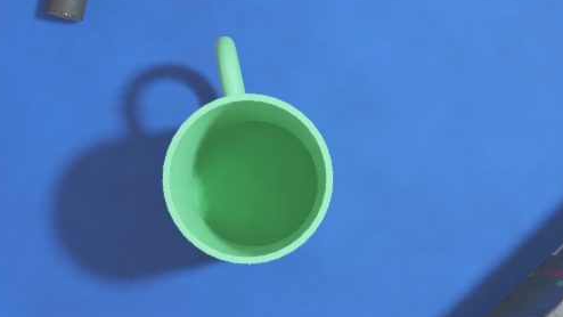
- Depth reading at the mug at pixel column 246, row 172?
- around 54.6 centimeters
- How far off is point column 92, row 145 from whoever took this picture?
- around 55.1 centimeters
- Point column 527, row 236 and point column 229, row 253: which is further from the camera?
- point column 527, row 236
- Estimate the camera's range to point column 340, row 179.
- around 55.0 centimeters
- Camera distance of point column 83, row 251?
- around 54.8 centimeters
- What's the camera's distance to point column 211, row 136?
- around 53.8 centimeters
